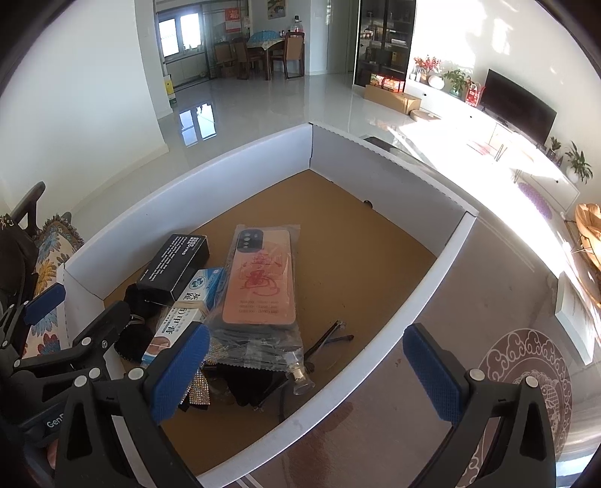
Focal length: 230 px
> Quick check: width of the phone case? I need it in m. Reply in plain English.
Side to side, the width of the phone case is about 0.067 m.
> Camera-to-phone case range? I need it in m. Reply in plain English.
Relative to the camera, the phone case sits at a depth of 0.219 m.
